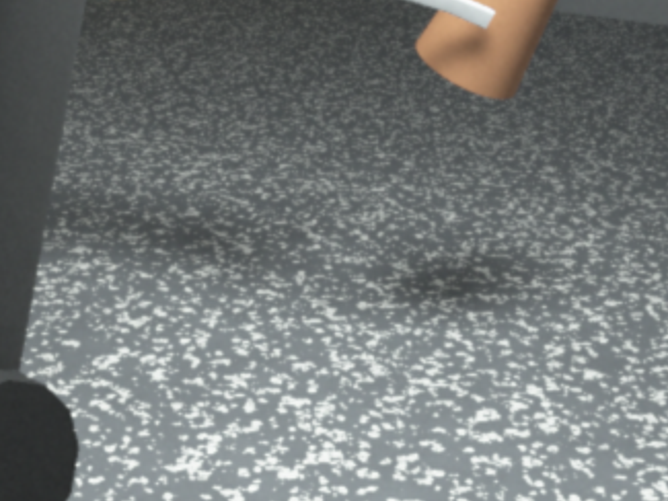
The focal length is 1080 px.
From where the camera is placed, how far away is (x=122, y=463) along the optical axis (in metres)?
0.711

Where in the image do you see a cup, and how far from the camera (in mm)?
(518, 7), 770 mm

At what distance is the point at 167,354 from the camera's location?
2.880ft

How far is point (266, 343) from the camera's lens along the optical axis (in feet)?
2.995

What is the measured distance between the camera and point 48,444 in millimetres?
477

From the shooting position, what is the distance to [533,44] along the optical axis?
0.797m

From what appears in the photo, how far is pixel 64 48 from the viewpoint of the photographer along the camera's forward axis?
451 mm

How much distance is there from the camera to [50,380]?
815 mm
